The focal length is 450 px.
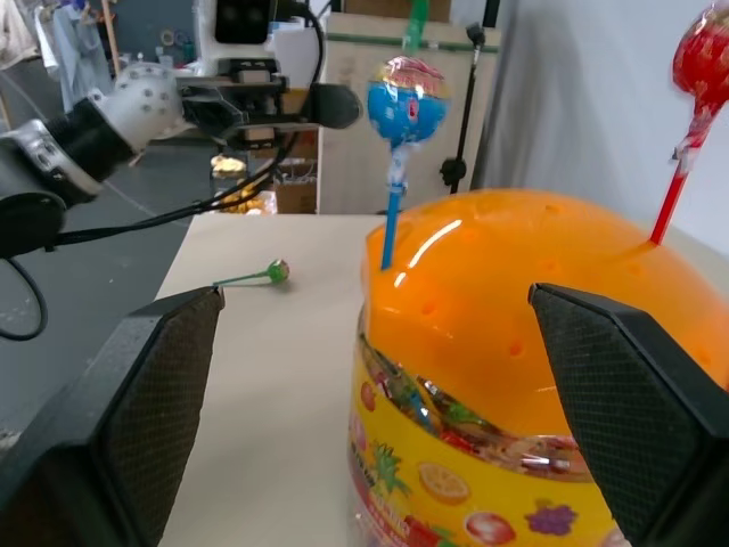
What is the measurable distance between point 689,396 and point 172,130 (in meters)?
0.355

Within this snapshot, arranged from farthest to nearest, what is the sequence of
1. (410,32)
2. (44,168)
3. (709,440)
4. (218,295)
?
(410,32) → (44,168) → (218,295) → (709,440)

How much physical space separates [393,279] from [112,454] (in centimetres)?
12.3

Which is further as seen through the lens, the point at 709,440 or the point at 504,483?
the point at 504,483

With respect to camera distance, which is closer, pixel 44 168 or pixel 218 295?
pixel 218 295

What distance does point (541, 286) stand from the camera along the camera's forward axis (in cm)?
10.3

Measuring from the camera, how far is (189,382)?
82 millimetres

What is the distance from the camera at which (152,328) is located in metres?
0.072

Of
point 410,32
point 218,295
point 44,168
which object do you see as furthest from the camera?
point 410,32

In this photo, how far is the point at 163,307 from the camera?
0.270 ft

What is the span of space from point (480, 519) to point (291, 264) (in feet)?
1.231

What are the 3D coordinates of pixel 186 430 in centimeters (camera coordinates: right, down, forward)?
(-3.0, 2.8, 7.9)

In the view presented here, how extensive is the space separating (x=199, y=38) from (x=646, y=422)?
1.087 ft

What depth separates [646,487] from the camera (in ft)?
0.214

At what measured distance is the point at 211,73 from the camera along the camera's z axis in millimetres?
304

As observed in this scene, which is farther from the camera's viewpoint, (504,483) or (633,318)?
(504,483)

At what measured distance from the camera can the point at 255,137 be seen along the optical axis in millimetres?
307

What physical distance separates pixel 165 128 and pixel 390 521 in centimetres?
30.2

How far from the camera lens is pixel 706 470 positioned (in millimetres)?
56

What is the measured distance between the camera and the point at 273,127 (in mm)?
310

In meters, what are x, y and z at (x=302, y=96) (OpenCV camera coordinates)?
(-0.040, -0.126, 0.321)

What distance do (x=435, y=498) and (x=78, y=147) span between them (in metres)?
0.327

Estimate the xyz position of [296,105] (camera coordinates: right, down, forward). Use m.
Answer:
(-0.044, -0.118, 0.315)
